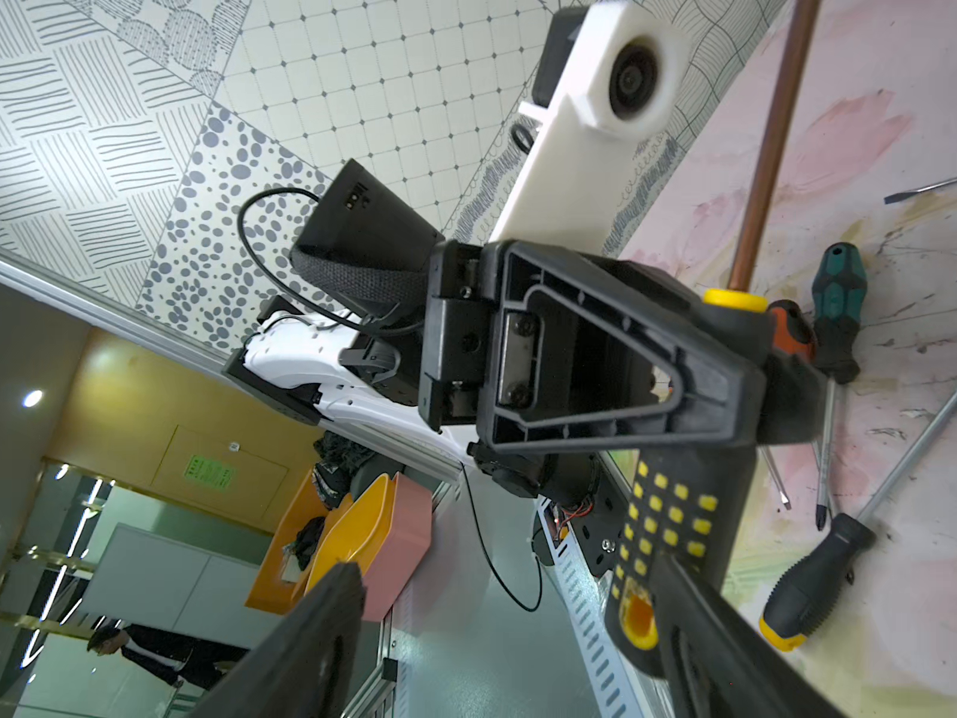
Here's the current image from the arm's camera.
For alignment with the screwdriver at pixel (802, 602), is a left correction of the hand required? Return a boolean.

false

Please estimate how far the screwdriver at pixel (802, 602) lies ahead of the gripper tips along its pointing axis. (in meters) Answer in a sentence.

To be level with the screwdriver at pixel (802, 602), the gripper must still advance 0.093 meters.

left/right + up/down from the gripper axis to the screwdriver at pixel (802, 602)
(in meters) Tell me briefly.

Move the gripper 0.180 meters right and 0.149 meters down.

